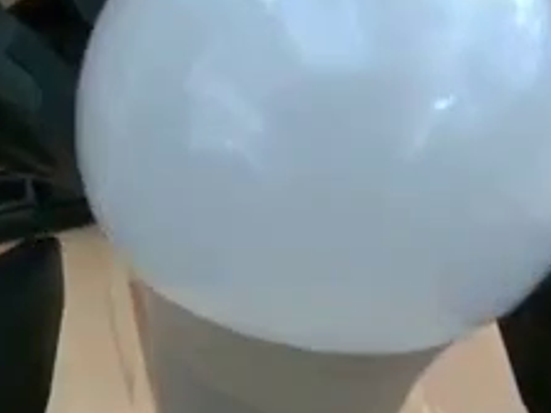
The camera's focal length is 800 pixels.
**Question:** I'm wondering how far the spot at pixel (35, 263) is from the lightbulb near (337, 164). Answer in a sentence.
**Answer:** I get 4.3 centimetres.

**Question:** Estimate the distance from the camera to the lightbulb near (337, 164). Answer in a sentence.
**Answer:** I'd estimate 6.8 centimetres.

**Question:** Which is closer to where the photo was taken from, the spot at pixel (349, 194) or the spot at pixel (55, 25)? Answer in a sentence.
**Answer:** That's the spot at pixel (349, 194).

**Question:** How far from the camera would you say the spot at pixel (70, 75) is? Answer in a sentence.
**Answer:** It's roughly 13.9 centimetres from the lens.

